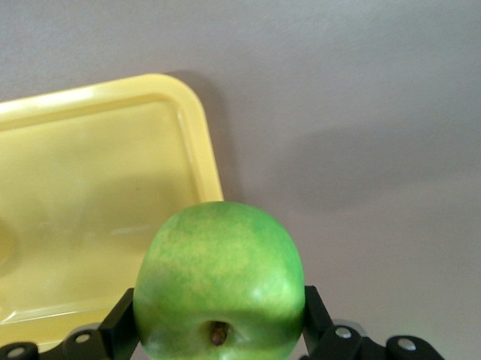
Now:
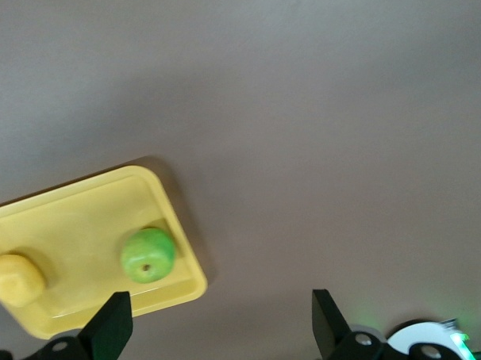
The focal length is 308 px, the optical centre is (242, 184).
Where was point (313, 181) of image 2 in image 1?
[449, 156]
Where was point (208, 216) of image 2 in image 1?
[268, 193]
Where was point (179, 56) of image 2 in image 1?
out of view
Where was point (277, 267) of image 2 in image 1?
[354, 287]
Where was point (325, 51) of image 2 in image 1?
out of view
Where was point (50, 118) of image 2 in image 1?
out of view
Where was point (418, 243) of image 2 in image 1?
out of view
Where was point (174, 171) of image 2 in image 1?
[228, 106]
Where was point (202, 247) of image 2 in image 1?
hidden
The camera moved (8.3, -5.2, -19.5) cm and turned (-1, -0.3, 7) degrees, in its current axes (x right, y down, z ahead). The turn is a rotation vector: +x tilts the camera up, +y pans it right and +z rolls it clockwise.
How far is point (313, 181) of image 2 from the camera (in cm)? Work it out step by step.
Match in image 1: (449, 156)
Lens distortion: small
With the camera's turn undone = (449, 156) rotated by (1, 0.3, -7) degrees = (447, 125)
Parallax in x = 447 - 313 = 134 px
Pixels from centre = 447 - 242 = 205 px
Depth = (focal length · move right - pixels from centre · move ahead) / parallax = (308 · 8.3 - 205 · (-19.5)) / 134 = (2556.4 - (-3997.5)) / 134 = 6553.9 / 134 = 48.9 cm
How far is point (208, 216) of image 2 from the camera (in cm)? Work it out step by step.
Match in image 1: (268, 193)
Lens distortion: small
With the camera's turn undone = (268, 193) rotated by (1, 0.3, -7) degrees = (270, 184)
Parallax in x = 270 - 208 = 62 px
Pixels from centre = 270 - 242 = 28 px
Depth = (focal length · move right - pixels from centre · move ahead) / parallax = (308 · 8.3 - 28 · (-19.5)) / 62 = (2556.4 - (-546)) / 62 = 3102.4 / 62 = 50.0 cm
